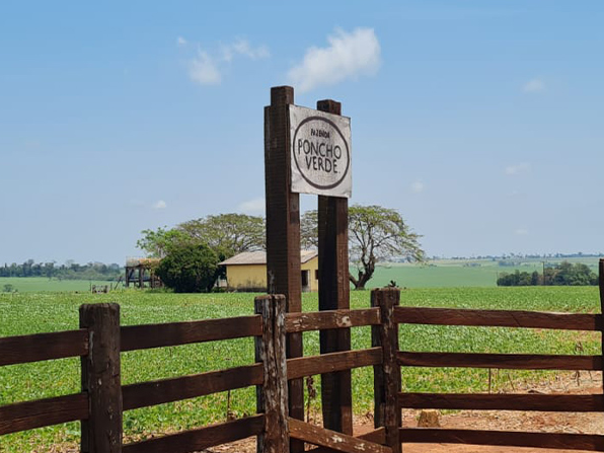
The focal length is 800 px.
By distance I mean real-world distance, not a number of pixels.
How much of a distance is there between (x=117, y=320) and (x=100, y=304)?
0.16 meters

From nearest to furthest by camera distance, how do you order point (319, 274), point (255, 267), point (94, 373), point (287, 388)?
point (94, 373) < point (287, 388) < point (319, 274) < point (255, 267)

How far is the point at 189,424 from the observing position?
11.4m

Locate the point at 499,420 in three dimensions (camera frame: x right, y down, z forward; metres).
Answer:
(2.96, 2.91, 12.15)

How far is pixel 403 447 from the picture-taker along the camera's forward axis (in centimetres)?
953

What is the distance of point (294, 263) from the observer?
8068 mm

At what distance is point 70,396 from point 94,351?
0.35 m

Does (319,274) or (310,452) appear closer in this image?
(310,452)

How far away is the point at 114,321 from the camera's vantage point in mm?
5553

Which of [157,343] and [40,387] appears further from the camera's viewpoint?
[40,387]

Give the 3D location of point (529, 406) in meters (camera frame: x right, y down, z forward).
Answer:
(2.32, 1.84, 8.27)

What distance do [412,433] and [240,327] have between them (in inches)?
110

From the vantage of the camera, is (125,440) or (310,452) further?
(125,440)

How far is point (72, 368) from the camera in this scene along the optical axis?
18.2 m

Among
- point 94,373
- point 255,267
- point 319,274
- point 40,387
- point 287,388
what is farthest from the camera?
point 255,267

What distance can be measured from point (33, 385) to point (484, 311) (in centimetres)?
1039

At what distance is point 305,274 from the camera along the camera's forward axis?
72.9 metres

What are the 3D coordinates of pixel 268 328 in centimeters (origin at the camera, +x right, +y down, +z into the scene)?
(-30, 91, 711)

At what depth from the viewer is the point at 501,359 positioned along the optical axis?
27.3ft

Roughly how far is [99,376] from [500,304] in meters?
44.4

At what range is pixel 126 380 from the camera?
1619 cm

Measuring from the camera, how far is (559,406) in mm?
8254

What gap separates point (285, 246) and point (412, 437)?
8.21ft
